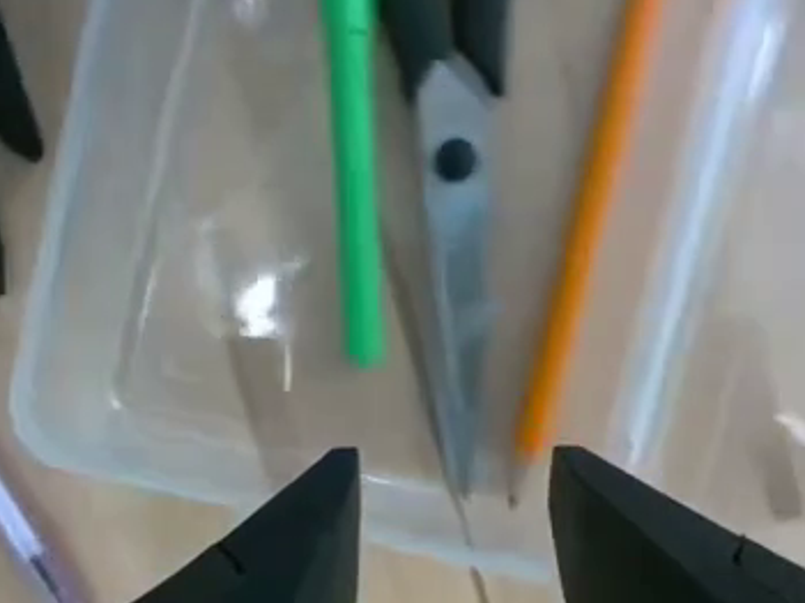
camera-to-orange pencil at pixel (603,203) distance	184 millimeters
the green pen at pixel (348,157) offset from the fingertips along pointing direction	82 millimeters
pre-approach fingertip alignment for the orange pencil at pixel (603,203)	39 millimeters to the right and 28 millimeters up
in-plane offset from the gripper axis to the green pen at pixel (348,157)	23 millimeters to the left and 40 millimeters up
